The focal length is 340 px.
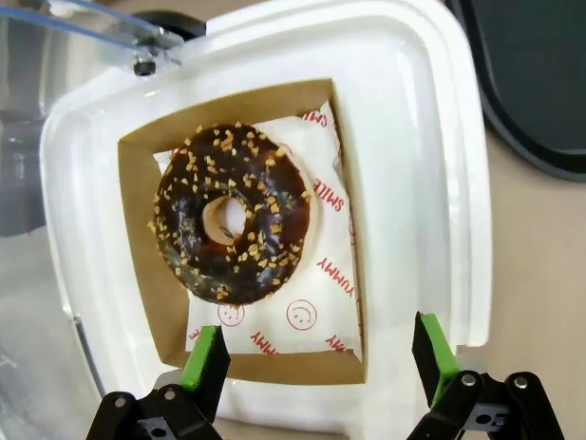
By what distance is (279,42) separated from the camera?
0.530ft

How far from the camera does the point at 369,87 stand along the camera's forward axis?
6.25 inches

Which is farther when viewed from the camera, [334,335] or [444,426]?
[334,335]

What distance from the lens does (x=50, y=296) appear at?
0.772ft

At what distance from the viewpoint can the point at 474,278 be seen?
0.138m

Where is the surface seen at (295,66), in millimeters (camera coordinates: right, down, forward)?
(2, -81, 170)

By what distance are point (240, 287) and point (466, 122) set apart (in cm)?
12.8

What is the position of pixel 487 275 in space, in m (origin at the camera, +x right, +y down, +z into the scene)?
(0.087, 0.024, 0.136)

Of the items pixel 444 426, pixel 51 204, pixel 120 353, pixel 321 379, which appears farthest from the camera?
pixel 120 353

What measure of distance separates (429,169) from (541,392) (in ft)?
0.362

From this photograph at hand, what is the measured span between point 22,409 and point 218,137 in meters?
0.268

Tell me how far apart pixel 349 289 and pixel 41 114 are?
0.978ft

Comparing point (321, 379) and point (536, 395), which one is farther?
point (321, 379)

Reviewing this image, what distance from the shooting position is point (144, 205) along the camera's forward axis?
0.195 m

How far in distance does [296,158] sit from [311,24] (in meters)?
0.070

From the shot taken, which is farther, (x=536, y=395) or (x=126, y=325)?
(x=126, y=325)

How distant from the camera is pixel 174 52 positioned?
0.162m

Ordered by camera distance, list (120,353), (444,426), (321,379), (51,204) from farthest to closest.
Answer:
1. (120,353)
2. (51,204)
3. (321,379)
4. (444,426)

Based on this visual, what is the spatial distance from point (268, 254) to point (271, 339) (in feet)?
0.228

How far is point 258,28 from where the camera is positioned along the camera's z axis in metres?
0.158

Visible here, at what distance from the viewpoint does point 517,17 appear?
13.1 cm

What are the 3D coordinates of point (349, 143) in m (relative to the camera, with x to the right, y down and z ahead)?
(0.028, -0.038, 0.167)

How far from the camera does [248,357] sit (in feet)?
0.630
